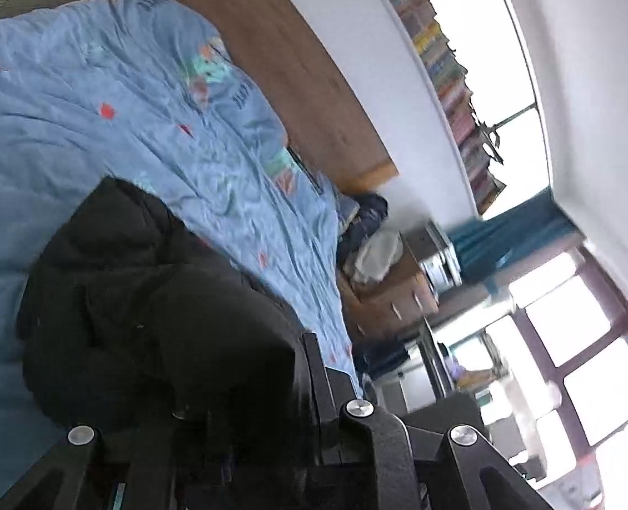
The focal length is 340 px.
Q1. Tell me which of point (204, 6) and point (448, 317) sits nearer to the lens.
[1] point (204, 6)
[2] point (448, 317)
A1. 1

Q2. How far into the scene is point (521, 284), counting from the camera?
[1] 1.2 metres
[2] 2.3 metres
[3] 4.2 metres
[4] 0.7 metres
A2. 2

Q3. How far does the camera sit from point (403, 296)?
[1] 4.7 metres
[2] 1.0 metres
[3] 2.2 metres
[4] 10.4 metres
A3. 3

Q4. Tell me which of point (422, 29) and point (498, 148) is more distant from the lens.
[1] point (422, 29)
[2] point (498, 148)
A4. 2

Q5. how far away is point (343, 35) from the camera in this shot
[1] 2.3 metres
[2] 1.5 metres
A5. 2

